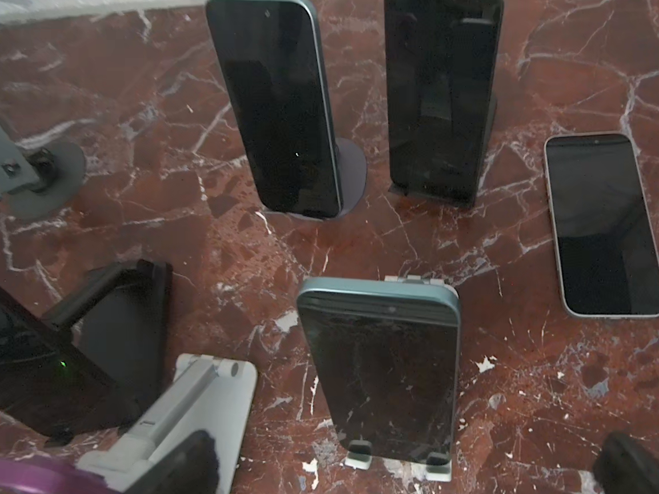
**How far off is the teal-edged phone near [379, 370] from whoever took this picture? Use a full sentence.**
The depth at the teal-edged phone near [379, 370] is 18.9 cm.

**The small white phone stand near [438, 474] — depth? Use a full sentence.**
The distance between the lens and the small white phone stand near [438, 474] is 23.6 cm.

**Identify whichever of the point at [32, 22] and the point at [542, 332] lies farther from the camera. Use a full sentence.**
Comparing the point at [32, 22] with the point at [542, 332], the object at greater depth is the point at [32, 22].

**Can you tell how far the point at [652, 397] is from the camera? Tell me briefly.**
The depth of the point at [652, 397] is 22.6 cm.

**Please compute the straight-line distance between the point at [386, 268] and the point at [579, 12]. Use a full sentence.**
The distance from the point at [386, 268] to the point at [579, 12] is 32.3 cm.

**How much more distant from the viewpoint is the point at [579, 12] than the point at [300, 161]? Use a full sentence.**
With the point at [300, 161] set to zero depth, the point at [579, 12] sits at 6.2 cm.

